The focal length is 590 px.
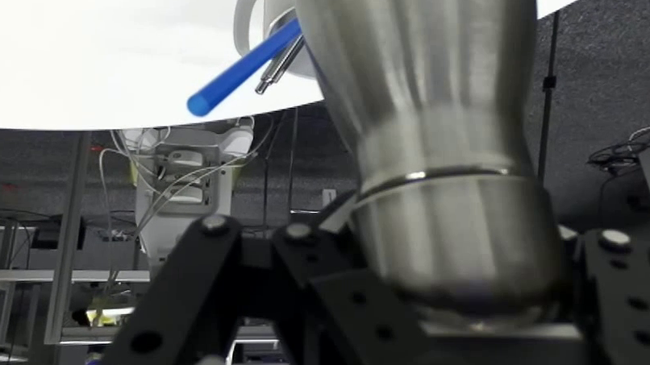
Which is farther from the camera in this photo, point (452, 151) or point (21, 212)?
point (21, 212)

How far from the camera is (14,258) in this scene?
185.40 inches

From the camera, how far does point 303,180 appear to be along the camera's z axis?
3884mm

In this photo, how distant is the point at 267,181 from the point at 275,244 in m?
3.541

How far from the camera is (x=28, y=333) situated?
465.4cm

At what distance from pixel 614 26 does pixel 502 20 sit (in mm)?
2176

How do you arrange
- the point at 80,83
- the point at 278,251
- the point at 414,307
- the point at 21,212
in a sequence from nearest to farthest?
the point at 414,307 < the point at 278,251 < the point at 80,83 < the point at 21,212

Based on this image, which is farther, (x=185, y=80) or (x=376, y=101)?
(x=185, y=80)

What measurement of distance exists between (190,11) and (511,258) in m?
0.455

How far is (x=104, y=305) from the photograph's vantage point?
2.128 m

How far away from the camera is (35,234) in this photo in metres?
4.823

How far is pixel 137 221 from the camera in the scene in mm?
2755

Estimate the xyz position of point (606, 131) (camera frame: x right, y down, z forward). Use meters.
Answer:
(1.393, -0.255, 2.968)

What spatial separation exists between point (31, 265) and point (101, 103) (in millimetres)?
4674

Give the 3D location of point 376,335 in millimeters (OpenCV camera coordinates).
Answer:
(8, 23, 91)

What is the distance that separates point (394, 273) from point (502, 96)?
4.7 centimetres

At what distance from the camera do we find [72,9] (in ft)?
1.634

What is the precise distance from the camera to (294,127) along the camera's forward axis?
3044mm

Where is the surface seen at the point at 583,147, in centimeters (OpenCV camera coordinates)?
(137.7, -19.3, 319.8)

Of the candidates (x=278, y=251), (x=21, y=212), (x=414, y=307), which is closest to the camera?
(x=414, y=307)

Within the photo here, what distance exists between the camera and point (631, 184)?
3736 mm

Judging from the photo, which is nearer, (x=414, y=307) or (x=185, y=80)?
(x=414, y=307)
